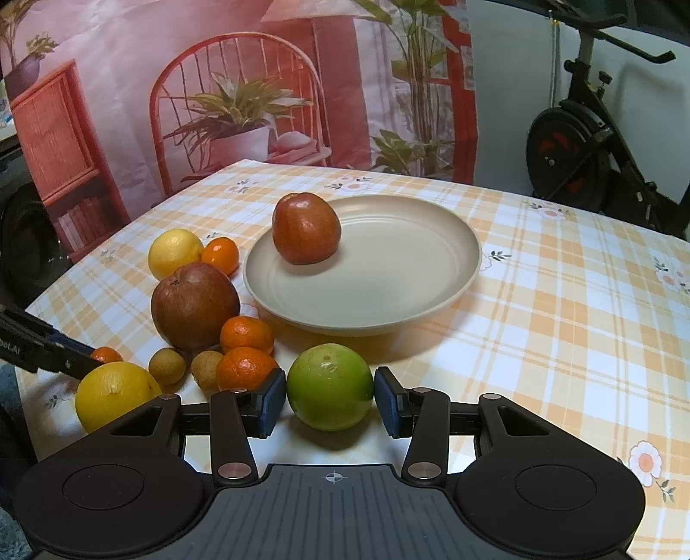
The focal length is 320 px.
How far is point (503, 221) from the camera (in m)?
0.312
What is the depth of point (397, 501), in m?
0.050
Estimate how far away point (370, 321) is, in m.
0.224
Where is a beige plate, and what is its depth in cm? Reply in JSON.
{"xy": [431, 293], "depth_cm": 23.5}
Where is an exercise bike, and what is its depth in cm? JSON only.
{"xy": [582, 155], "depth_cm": 80.1}
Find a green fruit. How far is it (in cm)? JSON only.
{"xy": [330, 385], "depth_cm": 12.8}
